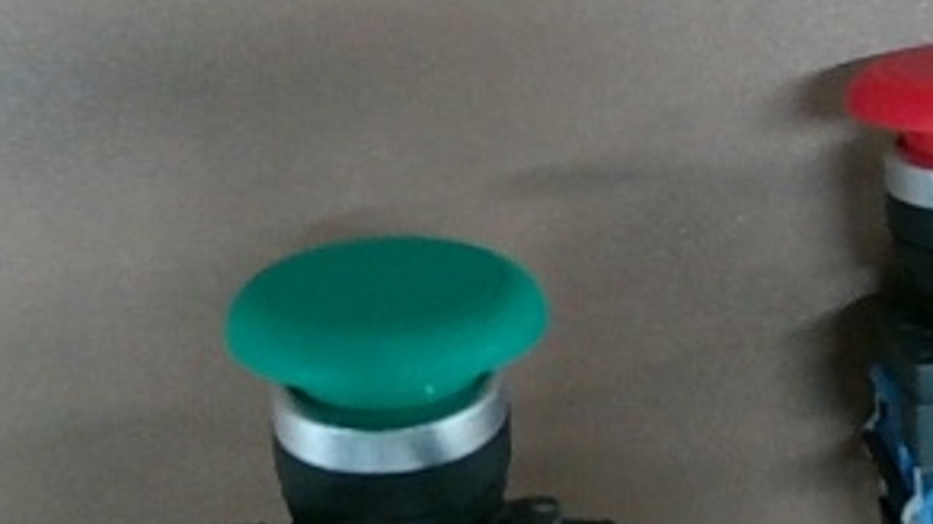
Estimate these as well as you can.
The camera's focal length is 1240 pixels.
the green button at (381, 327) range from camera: 0.13 metres
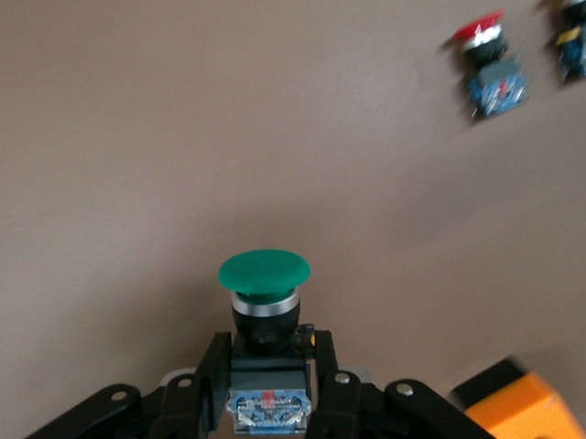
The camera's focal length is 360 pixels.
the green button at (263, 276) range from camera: 0.14 metres
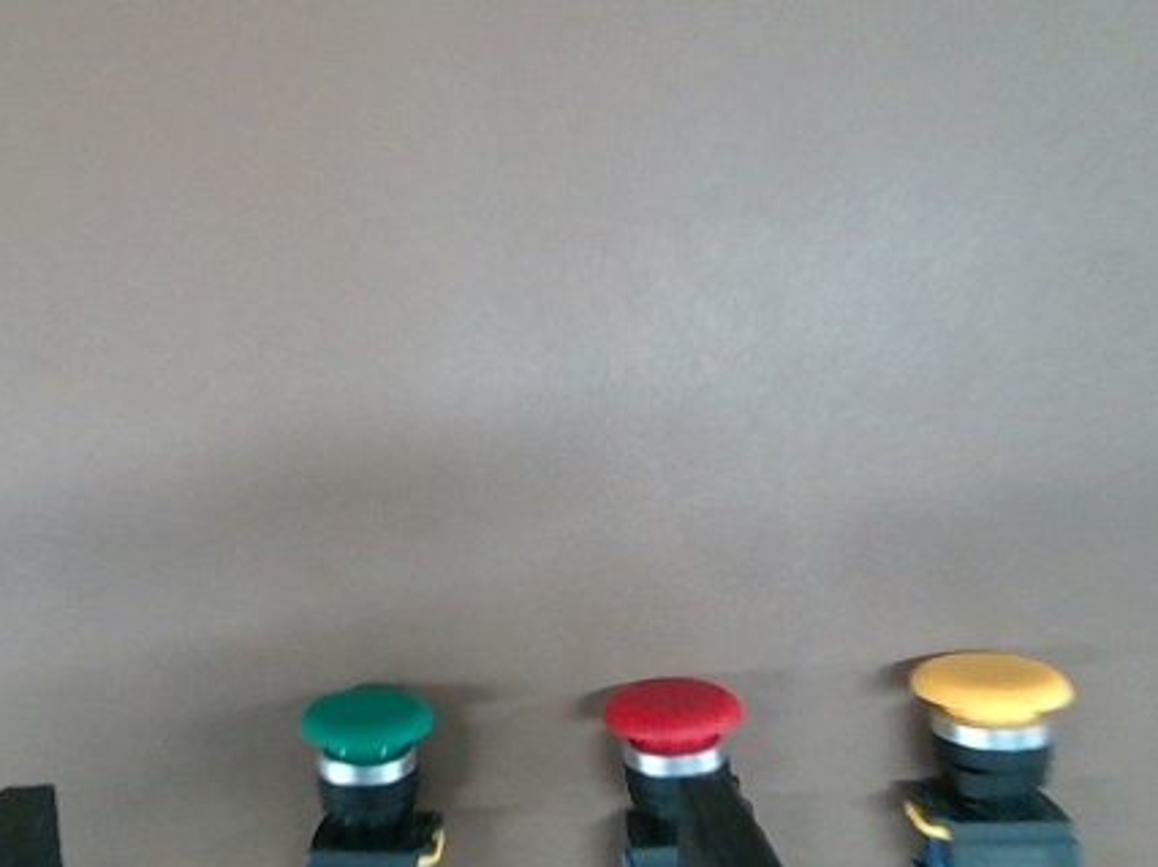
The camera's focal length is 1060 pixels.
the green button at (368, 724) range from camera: 0.30 metres
